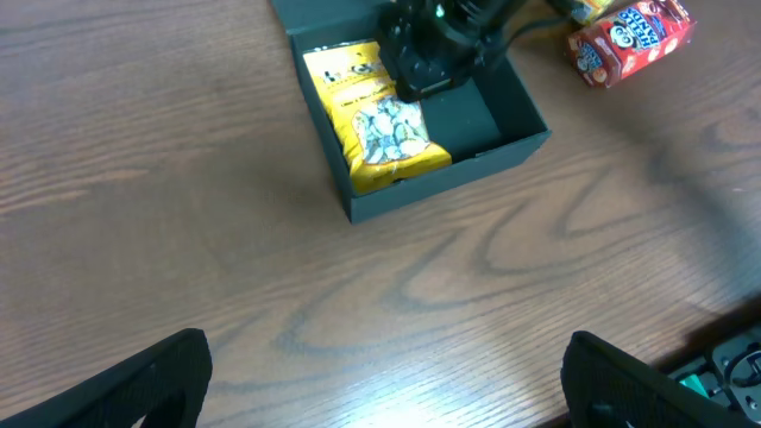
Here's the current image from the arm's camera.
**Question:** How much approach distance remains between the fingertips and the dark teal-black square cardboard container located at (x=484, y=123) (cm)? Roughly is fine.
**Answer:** 38

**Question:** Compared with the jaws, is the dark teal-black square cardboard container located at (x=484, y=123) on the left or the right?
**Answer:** right

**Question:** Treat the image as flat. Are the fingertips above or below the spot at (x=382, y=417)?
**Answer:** above

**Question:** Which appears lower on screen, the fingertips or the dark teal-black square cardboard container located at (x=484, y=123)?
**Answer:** the fingertips

